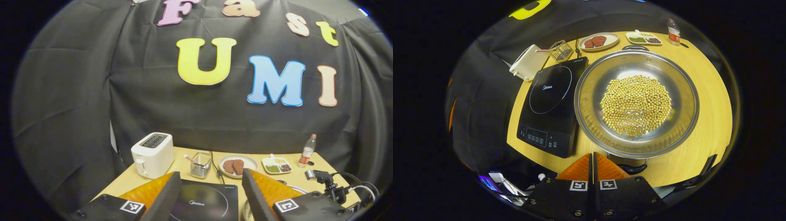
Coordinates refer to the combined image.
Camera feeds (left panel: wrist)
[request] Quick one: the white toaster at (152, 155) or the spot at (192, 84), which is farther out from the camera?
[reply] the spot at (192, 84)
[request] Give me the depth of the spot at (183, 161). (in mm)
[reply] 725 millimetres
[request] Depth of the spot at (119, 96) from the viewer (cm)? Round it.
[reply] 91 centimetres
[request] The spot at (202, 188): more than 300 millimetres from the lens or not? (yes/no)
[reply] yes
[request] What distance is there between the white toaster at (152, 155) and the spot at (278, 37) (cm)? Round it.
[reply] 102 centimetres
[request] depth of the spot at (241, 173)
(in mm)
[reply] 584 millimetres
